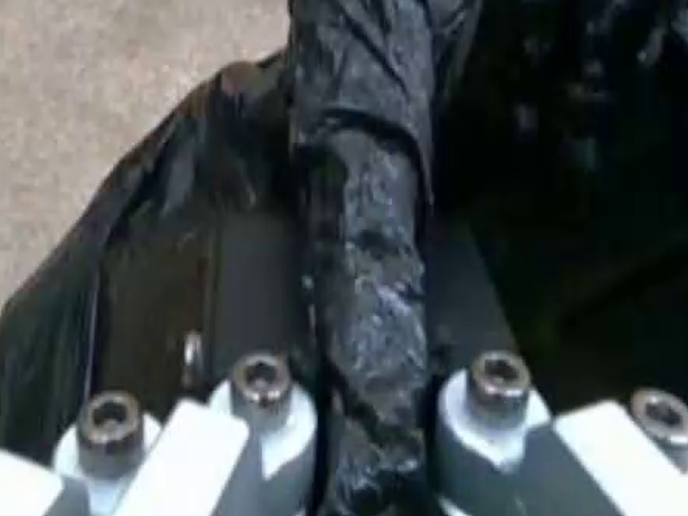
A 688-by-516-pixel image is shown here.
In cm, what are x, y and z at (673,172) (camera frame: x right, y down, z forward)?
(8.7, -1.7, 21.3)

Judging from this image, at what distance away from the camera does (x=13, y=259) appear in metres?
0.457

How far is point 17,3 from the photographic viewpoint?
0.555 metres

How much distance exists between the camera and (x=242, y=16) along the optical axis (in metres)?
0.700

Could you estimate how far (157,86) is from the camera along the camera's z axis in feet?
1.957

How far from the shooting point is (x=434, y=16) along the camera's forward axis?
123mm

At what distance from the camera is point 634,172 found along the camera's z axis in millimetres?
212

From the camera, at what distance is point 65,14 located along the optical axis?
57.7 cm

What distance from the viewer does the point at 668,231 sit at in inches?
8.68

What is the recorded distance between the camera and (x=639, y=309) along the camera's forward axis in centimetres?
23.0
